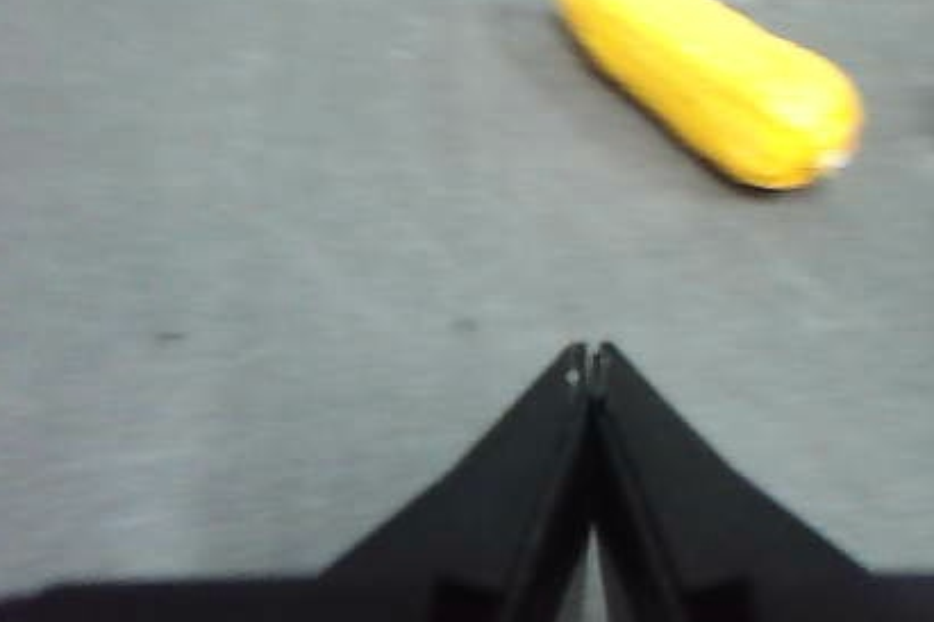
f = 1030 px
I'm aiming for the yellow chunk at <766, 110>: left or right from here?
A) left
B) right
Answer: B)
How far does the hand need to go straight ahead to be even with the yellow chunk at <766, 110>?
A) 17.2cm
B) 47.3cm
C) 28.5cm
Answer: A)
